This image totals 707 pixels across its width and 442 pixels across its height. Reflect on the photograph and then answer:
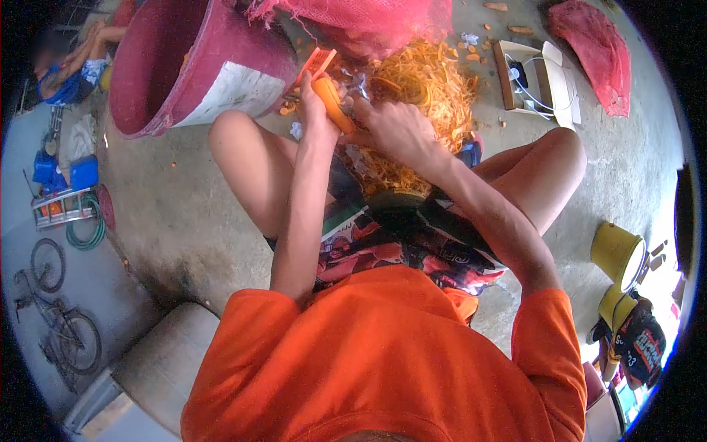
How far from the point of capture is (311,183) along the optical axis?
340 millimetres

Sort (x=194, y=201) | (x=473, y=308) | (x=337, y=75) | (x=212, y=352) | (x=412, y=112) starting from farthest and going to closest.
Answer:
(x=194, y=201) → (x=337, y=75) → (x=473, y=308) → (x=412, y=112) → (x=212, y=352)

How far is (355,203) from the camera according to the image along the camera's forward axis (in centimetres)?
78.0

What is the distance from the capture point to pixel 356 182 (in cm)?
76.2

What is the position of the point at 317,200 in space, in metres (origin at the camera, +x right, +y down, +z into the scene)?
(-0.043, -0.033, 0.356)

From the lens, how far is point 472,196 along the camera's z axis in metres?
0.28

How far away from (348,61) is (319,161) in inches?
21.17

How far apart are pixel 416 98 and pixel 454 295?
0.50m

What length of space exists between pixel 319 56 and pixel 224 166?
0.26 meters

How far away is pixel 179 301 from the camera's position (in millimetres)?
1165

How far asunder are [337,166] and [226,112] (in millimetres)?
469

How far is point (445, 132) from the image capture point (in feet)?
1.99

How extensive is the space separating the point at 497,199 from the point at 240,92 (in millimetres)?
592

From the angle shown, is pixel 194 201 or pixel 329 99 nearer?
pixel 329 99

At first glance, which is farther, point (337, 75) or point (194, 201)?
point (194, 201)

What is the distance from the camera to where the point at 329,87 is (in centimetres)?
31.2

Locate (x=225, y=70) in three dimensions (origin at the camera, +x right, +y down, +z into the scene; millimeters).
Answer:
(-247, -311, 345)

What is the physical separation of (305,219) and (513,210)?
314mm

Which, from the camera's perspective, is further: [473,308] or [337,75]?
[337,75]

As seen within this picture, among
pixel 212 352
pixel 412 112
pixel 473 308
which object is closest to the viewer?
pixel 212 352

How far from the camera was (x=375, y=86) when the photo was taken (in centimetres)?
60.2

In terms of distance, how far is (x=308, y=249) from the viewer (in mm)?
361

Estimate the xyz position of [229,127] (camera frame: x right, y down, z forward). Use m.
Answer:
(-0.196, -0.160, 0.328)
